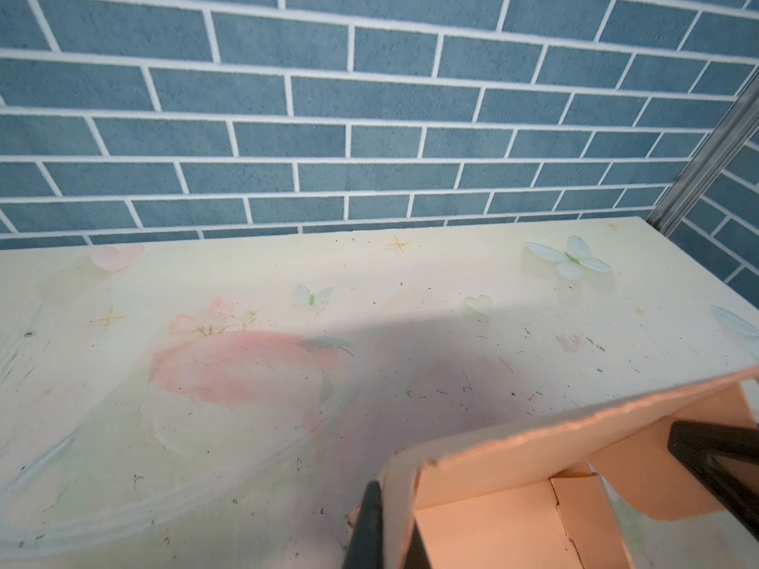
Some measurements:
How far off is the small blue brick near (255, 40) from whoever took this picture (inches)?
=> 11.8 in
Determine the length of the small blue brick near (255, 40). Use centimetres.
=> 11.8 cm
